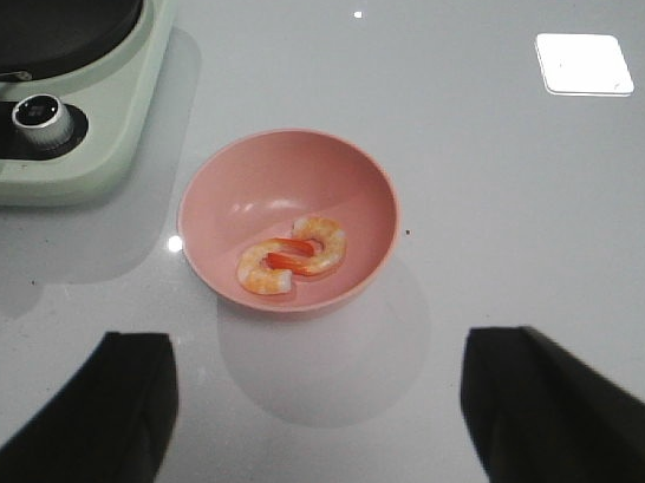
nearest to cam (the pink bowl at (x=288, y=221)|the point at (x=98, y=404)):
point at (x=98, y=404)
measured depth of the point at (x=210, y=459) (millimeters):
338
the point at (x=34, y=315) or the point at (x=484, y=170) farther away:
point at (x=484, y=170)
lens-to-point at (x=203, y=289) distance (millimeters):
395
